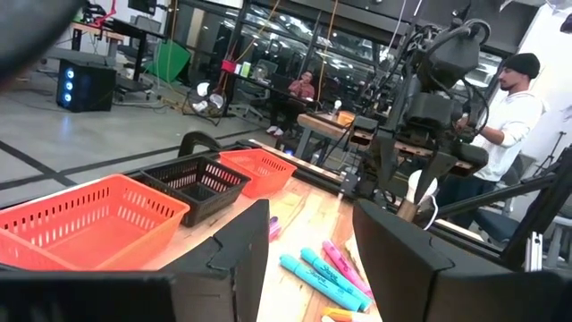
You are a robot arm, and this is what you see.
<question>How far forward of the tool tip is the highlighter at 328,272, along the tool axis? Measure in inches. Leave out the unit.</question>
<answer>9.2</answer>
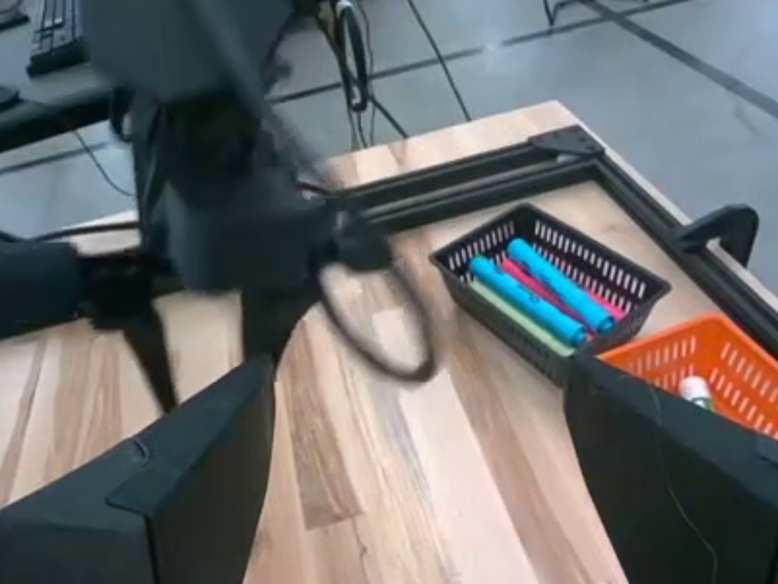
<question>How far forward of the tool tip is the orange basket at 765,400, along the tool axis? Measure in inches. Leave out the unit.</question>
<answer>9.8</answer>
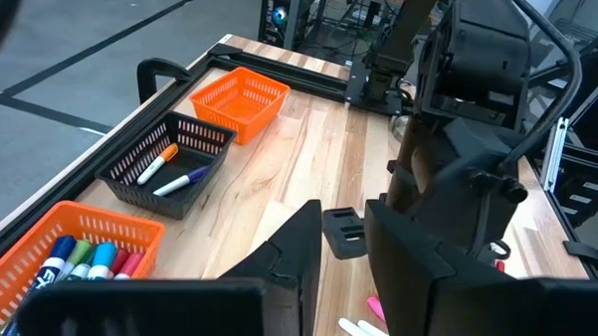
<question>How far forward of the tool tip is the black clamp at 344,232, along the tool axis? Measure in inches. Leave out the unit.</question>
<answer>7.2</answer>
